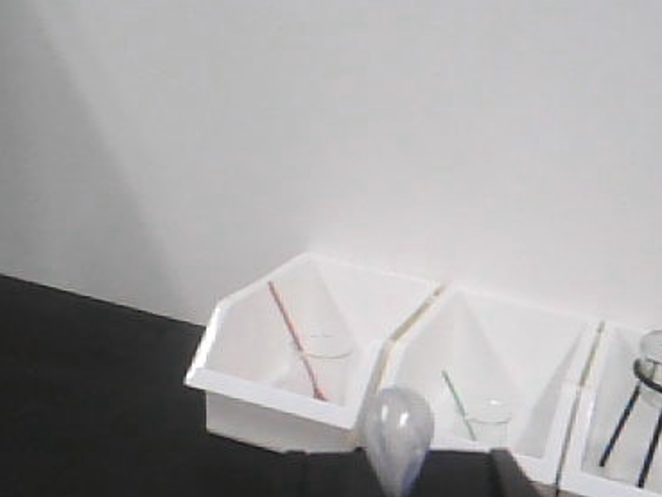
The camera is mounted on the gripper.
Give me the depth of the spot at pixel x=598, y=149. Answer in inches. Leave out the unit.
32
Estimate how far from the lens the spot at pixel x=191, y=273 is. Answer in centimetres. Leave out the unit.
100
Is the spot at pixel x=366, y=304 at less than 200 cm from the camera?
Yes.
